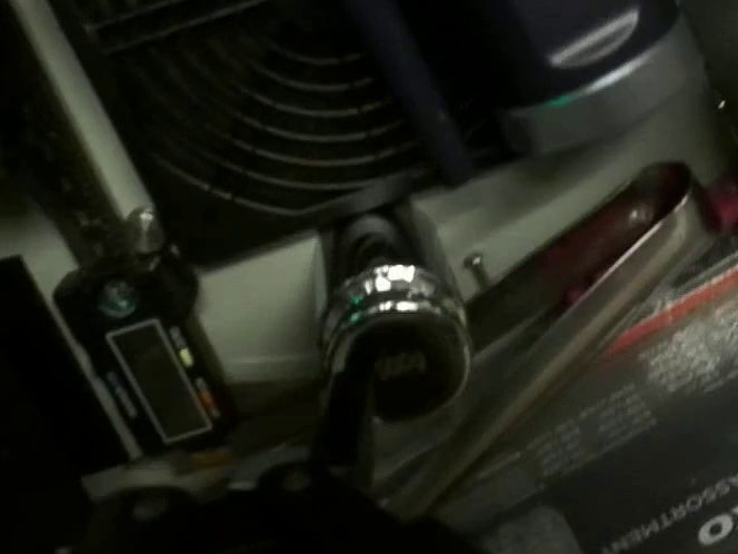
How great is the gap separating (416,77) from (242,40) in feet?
0.164

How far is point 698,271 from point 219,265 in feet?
0.447

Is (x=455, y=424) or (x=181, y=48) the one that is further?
(x=455, y=424)

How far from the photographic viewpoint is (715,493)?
25.4 centimetres

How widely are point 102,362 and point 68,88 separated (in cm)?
7.5

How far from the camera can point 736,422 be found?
243mm

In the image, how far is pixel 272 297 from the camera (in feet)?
0.807

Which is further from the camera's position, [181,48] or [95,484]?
[95,484]

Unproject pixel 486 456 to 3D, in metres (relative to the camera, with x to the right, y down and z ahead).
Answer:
(0.034, 0.053, 0.235)

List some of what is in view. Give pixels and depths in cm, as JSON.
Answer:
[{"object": "chrome cylinder", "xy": [394, 333], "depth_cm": 18.5}]

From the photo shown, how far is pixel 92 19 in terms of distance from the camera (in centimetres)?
20.3

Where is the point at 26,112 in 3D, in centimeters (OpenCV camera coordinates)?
(-8.4, -4.1, 21.1)

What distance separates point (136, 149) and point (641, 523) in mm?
191

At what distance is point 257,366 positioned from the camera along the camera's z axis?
0.836ft

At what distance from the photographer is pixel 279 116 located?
21.4cm

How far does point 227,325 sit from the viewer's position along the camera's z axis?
0.815ft

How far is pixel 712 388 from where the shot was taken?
236 millimetres

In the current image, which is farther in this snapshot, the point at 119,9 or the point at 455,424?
the point at 455,424
